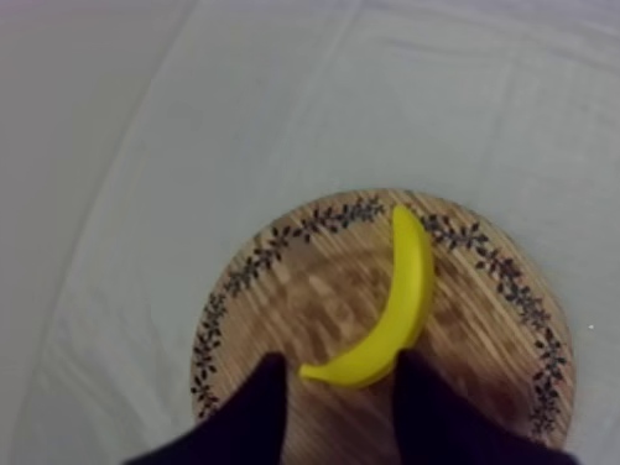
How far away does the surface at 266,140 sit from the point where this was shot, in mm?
around 476 millimeters
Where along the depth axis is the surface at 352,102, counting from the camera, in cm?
around 44.5 centimeters
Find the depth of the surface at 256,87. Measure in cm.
around 49.4 centimeters
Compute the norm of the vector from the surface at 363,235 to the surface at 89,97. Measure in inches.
around 13.8 inches
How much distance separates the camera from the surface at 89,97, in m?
around 0.496 meters
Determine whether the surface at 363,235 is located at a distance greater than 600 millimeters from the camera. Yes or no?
no
